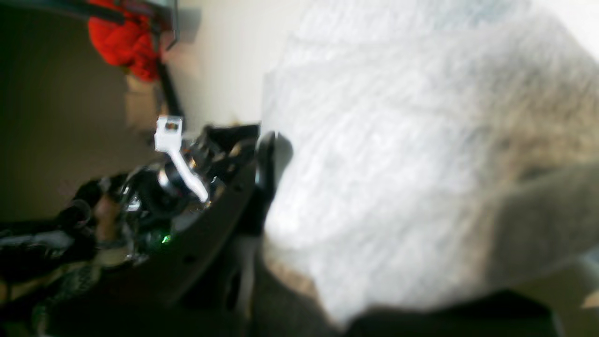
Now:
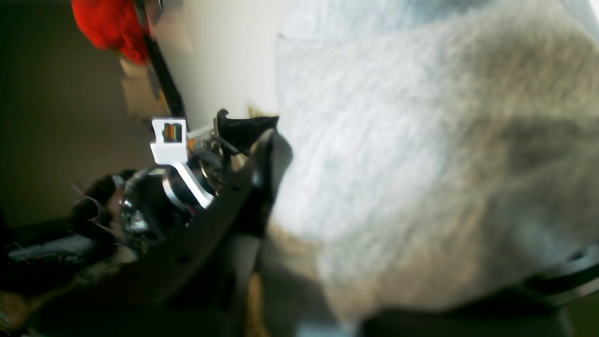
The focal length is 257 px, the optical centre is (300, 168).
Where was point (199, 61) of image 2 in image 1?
[204, 87]
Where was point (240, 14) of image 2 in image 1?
[242, 57]
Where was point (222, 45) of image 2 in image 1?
[225, 77]
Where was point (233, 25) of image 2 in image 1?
[236, 64]
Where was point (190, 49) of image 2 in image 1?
[197, 76]
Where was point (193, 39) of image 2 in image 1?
[201, 68]
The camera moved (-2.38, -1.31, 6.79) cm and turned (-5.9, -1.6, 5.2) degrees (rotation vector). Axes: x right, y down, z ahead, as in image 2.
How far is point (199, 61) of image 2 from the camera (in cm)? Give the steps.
Match in image 1: (204, 87)
Lens distortion: small
Without the rotation = (204, 87) rotated by (5.9, 1.6, -5.2) degrees = (200, 67)
Disparity in y = 67 - 61 = 6 px, too small to triangulate
Estimated depth ≈ 58.7 cm
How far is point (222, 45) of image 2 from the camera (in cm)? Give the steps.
Match in image 1: (225, 77)
Lens distortion: small
Without the rotation = (225, 77) rotated by (5.9, 1.6, -5.2) degrees = (220, 54)
Disparity in y = 54 - 45 = 9 px, too small to triangulate
Estimated depth ≈ 44.4 cm
